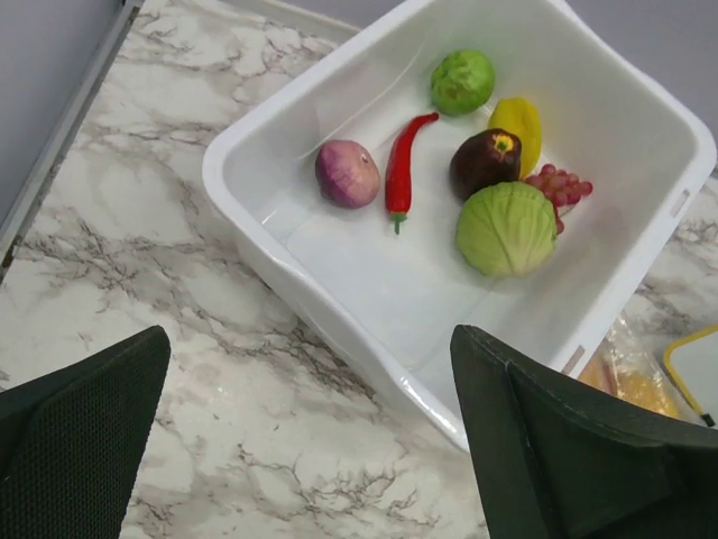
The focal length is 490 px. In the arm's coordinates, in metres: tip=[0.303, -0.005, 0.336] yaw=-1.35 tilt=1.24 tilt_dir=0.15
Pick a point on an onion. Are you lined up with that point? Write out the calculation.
Onion: pixel (347, 171)
Where the gripper would land if lowered vertically: (248, 416)
Error right in the picture ≈ 0.078 m
Error up in the picture ≈ 0.224 m
Picture right, in the arm's axes = (cos(yaw), sin(yaw)) = (cos(-1.35), sin(-1.35)) = (0.219, -0.976)
Picture up, in the arm's axes = (-sin(yaw), cos(yaw)) = (0.976, 0.219)
Move = error right * picture right + error up * picture up = 0.078 * (0.219, -0.976) + 0.224 * (0.976, 0.219) = (0.236, -0.027) m
New position = tip + move = (0.303, -0.005) + (0.236, -0.027) = (0.539, -0.032) m
Length of the move = sqrt(0.236^2 + (-0.027)^2) = 0.238 m
Lined up (within 0.02 m)? 0.238 >= 0.02, so no
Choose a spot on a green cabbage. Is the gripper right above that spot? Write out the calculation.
Green cabbage: pixel (505, 235)
Where the gripper would land if lowered vertically: (248, 416)
Error right in the picture ≈ 0.229 m
Error up in the picture ≈ 0.163 m
Picture right, in the arm's axes = (cos(yaw), sin(yaw)) = (cos(-1.35), sin(-1.35)) = (0.219, -0.976)
Picture up, in the arm's axes = (-sin(yaw), cos(yaw)) = (0.976, 0.219)
Move = error right * picture right + error up * picture up = 0.229 * (0.219, -0.976) + 0.163 * (0.976, 0.219) = (0.209, -0.188) m
New position = tip + move = (0.303, -0.005) + (0.209, -0.188) = (0.512, -0.193) m
Length of the move = sqrt(0.209^2 + (-0.188)^2) = 0.281 m
Lined up (within 0.02 m)? 0.281 >= 0.02, so no
